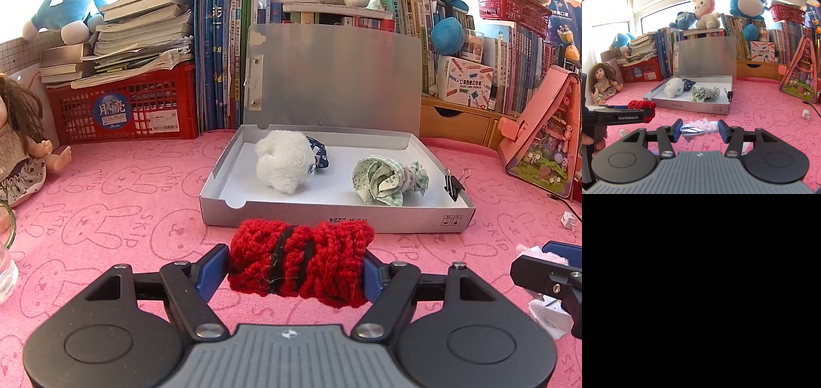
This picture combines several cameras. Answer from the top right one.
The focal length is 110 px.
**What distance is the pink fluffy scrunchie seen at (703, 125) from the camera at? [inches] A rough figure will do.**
Approximately 5 in.

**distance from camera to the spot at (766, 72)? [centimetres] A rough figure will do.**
Looks like 45 cm.

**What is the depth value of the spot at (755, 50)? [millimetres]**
I'd say 433 mm.

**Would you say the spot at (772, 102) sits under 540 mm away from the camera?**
yes

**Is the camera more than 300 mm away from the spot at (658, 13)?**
yes

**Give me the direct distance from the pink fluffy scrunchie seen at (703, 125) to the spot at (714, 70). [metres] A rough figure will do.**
About 0.41 m.

